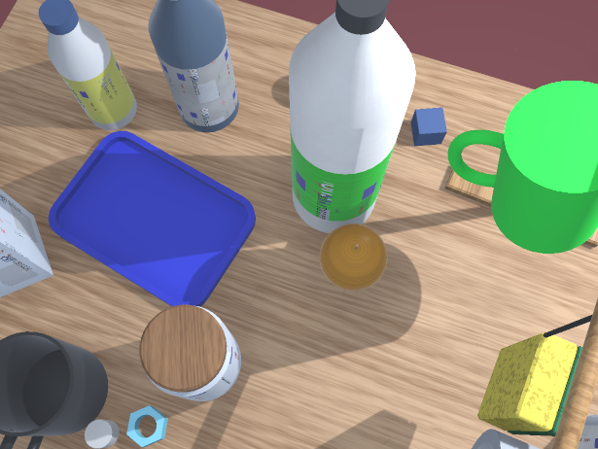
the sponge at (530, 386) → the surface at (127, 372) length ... 375 mm
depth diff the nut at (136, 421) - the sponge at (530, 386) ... 174 mm
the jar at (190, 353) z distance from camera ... 482 mm
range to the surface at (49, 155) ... 665 mm
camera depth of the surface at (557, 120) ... 388 mm
